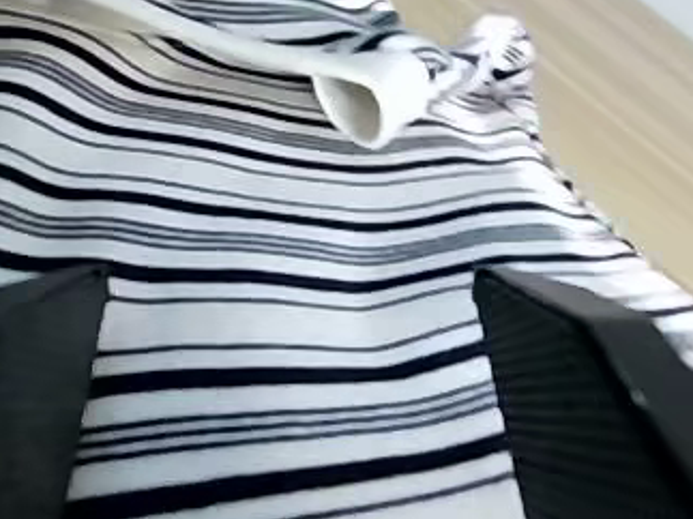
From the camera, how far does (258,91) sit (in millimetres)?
182

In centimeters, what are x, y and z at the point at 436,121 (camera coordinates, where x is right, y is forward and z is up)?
(3.0, 23.3, 4.8)

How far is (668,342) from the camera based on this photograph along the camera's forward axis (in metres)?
0.08

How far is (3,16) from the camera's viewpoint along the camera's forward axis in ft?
0.44

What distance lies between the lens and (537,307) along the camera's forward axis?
83 millimetres

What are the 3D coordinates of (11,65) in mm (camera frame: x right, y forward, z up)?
(-72, 130, 42)

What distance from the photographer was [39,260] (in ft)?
0.40

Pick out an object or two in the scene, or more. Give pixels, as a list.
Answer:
- white neckband [389, 91]

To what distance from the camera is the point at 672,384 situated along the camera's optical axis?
0.227 ft

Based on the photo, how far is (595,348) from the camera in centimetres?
7.2

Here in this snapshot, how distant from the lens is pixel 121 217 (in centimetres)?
13.0
